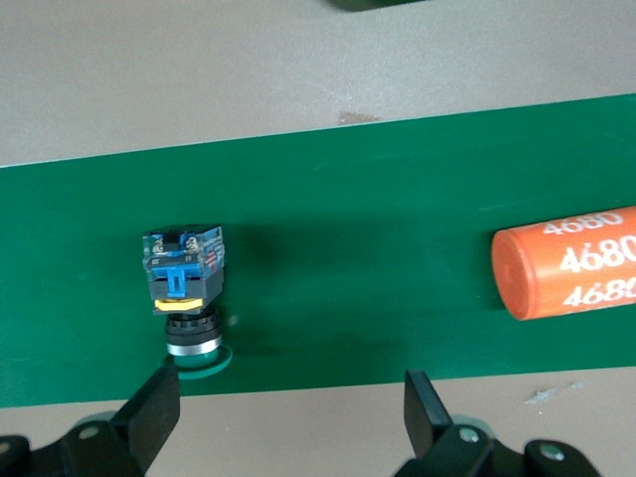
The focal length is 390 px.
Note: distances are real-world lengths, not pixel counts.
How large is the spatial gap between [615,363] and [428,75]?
20.8cm

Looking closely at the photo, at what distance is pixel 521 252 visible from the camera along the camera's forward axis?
7.00 inches

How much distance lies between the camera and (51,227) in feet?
0.70

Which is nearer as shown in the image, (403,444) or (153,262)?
(153,262)

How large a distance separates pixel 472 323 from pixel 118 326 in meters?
0.20

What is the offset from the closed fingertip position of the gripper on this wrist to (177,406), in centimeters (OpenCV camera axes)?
(-4.4, 0.4, -1.7)

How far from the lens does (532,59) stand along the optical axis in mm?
252

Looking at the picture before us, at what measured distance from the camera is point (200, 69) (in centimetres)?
26.6

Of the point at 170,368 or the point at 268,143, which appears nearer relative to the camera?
the point at 170,368

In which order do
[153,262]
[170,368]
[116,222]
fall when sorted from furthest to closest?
[116,222], [153,262], [170,368]

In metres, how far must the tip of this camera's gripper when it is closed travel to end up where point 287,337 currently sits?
0.06

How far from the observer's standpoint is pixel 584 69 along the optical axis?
25.2cm

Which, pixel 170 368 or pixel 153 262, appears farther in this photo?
pixel 153 262

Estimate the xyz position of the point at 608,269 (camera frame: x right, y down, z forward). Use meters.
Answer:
(0.132, 0.014, 0.174)

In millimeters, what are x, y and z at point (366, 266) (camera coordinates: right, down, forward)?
(25, 15, 211)

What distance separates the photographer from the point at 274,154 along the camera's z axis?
201mm

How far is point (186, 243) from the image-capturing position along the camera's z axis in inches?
7.33

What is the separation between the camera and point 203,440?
1.083 feet

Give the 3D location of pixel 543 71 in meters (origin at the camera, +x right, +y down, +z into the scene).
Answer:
(0.148, -0.113, 0.253)

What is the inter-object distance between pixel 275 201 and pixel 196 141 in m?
0.11

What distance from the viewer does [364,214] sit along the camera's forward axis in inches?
8.10

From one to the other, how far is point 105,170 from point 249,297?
0.10 m

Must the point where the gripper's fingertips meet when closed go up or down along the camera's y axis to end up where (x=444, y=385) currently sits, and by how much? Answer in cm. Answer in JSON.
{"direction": "down", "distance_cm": 5.6}

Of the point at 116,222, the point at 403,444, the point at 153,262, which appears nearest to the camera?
the point at 153,262

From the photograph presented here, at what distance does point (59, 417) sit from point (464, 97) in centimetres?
41.5

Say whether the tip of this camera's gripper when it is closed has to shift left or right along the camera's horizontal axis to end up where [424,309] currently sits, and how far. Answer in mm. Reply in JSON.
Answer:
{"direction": "right", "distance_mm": 69}

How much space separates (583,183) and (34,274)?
0.31 m
